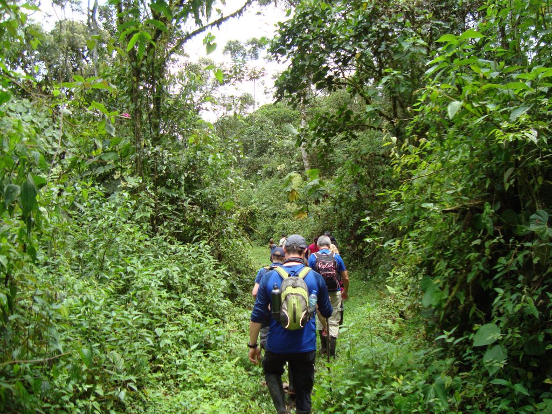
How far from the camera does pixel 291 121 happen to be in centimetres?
2948

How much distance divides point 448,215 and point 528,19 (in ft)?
6.75

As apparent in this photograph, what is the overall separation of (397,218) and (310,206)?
10.6 m

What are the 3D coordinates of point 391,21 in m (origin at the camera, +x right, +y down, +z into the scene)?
(2.03, -3.27, 7.38)

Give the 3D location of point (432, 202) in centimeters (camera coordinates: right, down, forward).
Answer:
(163, -4, 434)

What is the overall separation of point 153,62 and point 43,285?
5.99 meters

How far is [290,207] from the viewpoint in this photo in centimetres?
1794

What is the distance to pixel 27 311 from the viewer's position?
3.19 m

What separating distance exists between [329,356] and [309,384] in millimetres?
2035

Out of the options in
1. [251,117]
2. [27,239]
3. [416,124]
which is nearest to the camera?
[27,239]

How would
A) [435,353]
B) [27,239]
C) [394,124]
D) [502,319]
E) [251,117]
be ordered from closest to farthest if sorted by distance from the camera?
[27,239] → [502,319] → [435,353] → [394,124] → [251,117]

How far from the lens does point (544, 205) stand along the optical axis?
11.9 feet

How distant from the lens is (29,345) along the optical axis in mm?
3195

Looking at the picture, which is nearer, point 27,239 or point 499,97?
point 27,239

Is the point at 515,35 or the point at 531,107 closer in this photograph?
the point at 531,107

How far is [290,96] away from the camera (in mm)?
8102

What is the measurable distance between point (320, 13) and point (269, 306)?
19.9 feet

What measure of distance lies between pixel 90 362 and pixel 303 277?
1.88m

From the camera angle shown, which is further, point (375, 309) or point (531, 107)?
point (375, 309)

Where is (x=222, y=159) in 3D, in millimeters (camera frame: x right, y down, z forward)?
(-1207, -1085, 9484)

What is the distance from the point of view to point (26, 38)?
2912mm

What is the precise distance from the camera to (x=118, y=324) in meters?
4.32

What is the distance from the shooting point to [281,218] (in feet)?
64.1
